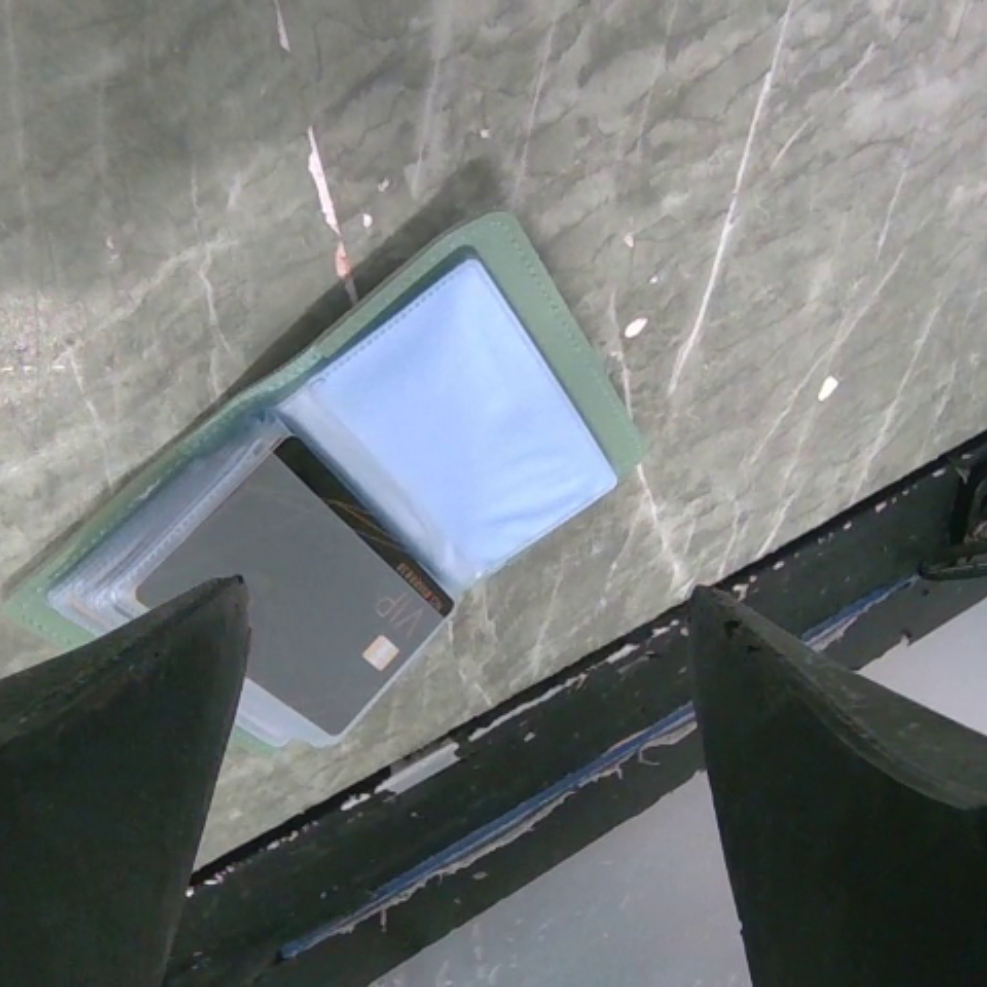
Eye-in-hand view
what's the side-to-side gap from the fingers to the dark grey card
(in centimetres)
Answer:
3.9 cm to the left
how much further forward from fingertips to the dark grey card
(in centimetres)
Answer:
approx. 5.0 cm
